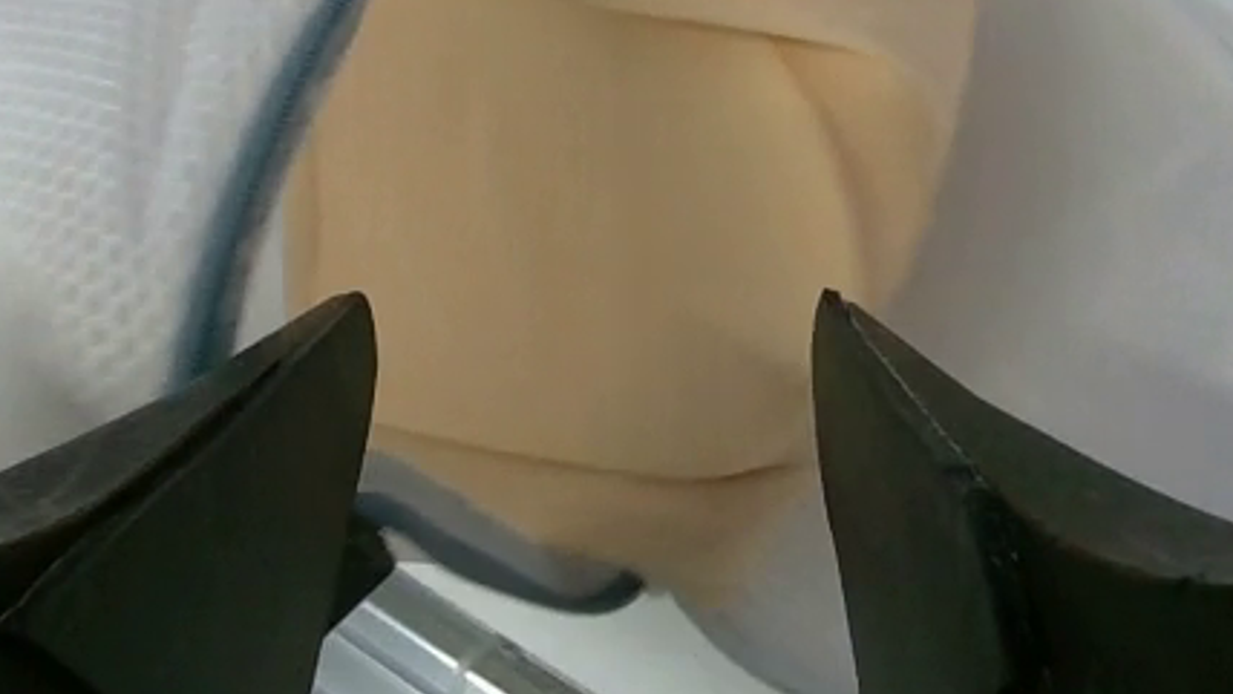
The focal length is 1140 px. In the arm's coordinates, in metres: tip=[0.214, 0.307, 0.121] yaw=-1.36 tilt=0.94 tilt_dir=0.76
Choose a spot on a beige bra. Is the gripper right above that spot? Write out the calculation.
Beige bra: at (635, 197)
Going straight down, the gripper lands at: (748, 277)
Gap right in the image ≈ -0.017 m
Gap up in the image ≈ 0.013 m
Image right, in the arm's axes = (cos(yaw), sin(yaw)) = (cos(-1.36), sin(-1.36)) = (0.209, -0.978)
Image up, in the arm's axes = (-sin(yaw), cos(yaw)) = (0.978, 0.209)
Move = gap right × image right + gap up × image up = -0.017 × (0.209, -0.978) + 0.013 × (0.978, 0.209) = (0.009, 0.019) m
New position = tip + move = (0.214, 0.307) + (0.009, 0.019) = (0.223, 0.326) m
Length of the move = √(0.009² + 0.019²) = 0.021 m
Lined up (within 0.02 m)? 0.021 ≥ 0.02, so no
